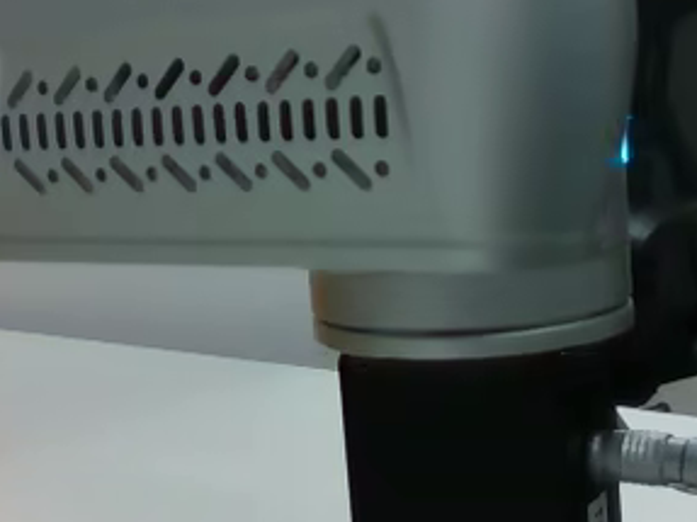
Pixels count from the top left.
How far off is pixel [462, 443] from whoever took this picture? Roughly is fine. -> Measured from the camera, pixel [462, 443] is 242 mm away.
What depth would a depth sensor at the camera report for pixel [564, 481]? Roughly is fine. -> Along the camera's viewing axis, pixel [564, 481] is 245 mm out.
Is the distance from the camera to pixel [35, 503] greater than the distance to pixel [30, 345]? (yes/no) -> No.
How far is pixel [222, 406] from where the picture was taken? Roughly is fine. -> Relative to the camera, pixel [222, 406] sits at a depth of 732 mm.
